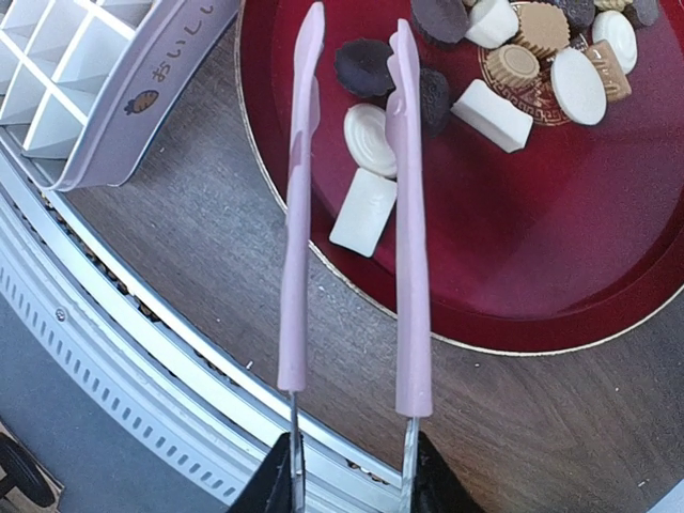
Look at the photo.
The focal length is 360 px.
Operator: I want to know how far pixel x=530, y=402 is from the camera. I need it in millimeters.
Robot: 198
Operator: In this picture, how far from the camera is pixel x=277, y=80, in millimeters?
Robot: 167
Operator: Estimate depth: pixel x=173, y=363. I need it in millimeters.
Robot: 213
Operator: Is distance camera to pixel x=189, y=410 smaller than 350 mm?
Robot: Yes.
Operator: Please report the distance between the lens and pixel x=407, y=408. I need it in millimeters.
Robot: 73
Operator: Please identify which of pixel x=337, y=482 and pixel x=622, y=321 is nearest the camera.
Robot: pixel x=622, y=321
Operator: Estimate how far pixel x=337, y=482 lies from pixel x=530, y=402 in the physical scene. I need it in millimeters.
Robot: 144
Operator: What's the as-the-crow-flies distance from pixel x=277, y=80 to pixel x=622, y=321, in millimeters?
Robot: 227
